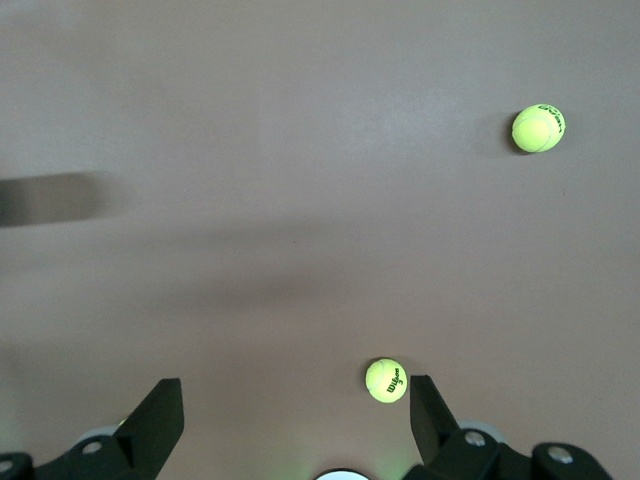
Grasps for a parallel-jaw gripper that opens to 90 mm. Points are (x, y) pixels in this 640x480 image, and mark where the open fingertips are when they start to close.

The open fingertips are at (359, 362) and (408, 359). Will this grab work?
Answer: No

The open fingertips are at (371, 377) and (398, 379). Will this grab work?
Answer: No

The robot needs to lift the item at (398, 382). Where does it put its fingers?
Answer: [[360, 381], [410, 373]]

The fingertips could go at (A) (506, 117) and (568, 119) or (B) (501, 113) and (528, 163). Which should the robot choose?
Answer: A

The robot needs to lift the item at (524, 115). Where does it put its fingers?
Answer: [[532, 98], [537, 159]]

